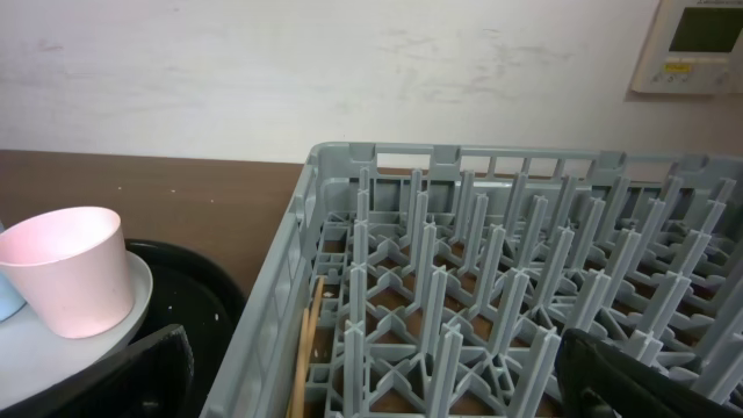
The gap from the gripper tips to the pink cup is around 27.0 centimeters.
